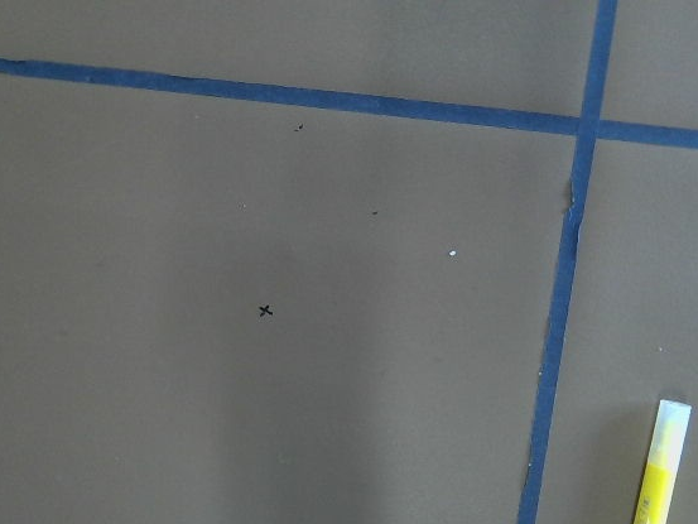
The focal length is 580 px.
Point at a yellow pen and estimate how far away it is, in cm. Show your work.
Position in the image: (654, 504)
Edges: (637, 501), (668, 508)
Size in pixels = sqrt((668 - 637)^2 + (508 - 501)^2) = 32 px
True size ≈ 1.7 cm
Distance from the camera = focal length * true size / size in pixels = 580 * 1.7 / 32 = 30.8 cm
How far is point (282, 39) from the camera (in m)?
0.332
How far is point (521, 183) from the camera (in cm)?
32.5
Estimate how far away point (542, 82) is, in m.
0.320
